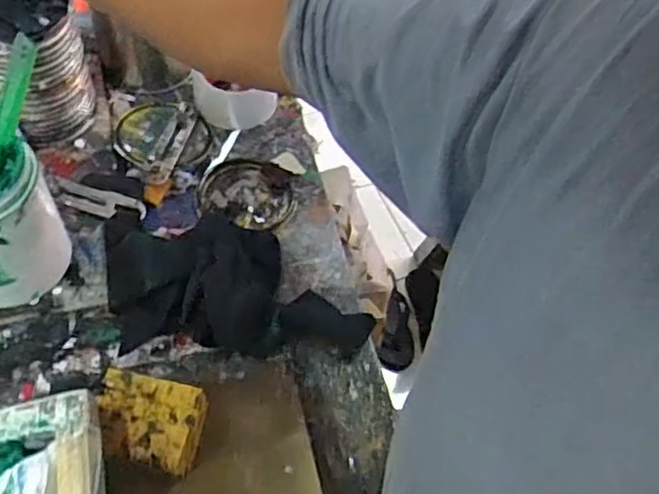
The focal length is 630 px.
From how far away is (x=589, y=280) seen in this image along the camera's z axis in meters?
0.257

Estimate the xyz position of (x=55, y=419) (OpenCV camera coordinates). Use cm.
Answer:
(-20.1, 12.7, 46.5)

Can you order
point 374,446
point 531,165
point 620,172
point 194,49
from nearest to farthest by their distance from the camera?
point 620,172 < point 531,165 < point 194,49 < point 374,446

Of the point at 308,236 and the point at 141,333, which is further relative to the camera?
the point at 308,236

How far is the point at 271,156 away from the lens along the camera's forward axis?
0.702 m

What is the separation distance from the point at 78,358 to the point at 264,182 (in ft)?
0.844

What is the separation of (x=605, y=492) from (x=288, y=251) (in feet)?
1.378

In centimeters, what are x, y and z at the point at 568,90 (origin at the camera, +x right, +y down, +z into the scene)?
(9.6, -6.3, 25.4)

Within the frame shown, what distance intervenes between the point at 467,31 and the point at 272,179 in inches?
15.95

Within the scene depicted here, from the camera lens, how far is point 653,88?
0.229 m

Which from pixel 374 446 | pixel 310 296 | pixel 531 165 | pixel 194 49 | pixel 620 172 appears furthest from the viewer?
pixel 310 296

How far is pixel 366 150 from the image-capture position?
412mm

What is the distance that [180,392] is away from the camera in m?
0.514

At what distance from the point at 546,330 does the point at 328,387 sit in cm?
32.0

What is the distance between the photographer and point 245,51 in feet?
1.415

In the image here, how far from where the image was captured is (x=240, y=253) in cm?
59.8

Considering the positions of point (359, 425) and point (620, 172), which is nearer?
point (620, 172)

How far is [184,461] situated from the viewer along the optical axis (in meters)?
0.492

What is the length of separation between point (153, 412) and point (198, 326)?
9.1cm

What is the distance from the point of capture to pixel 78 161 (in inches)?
25.64

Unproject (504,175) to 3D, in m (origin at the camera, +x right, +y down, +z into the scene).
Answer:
(0.081, -0.033, 0.291)

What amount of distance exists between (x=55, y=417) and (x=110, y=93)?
1.316ft

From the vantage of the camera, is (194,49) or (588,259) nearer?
(588,259)
